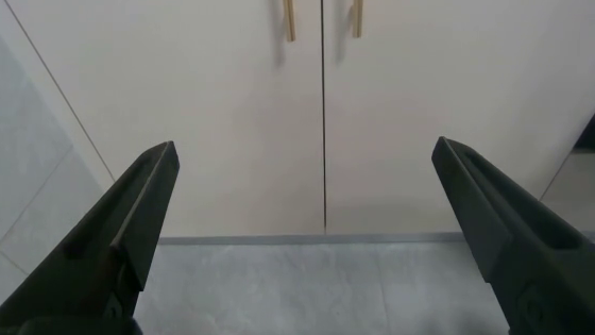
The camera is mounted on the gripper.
What's the length of the vector from the closed cabinet doors located at (326, 98) to the spot at pixel (505, 5)? Measure in cm. Round it. Reply in plain English. Approximately 24 cm.
For this image, determine the depth of the spot at pixel (71, 144). Measure in cm. Round it. Reply in plain English. It's 56 cm away.
Let me know whether the spot at pixel (534, 178) is farther from the camera than 100 cm. No
how far is the spot at pixel (71, 144) from the spot at pixel (534, 178) in real life
Measure in cm. Round it. Reply in plain English. Roughly 80 cm.
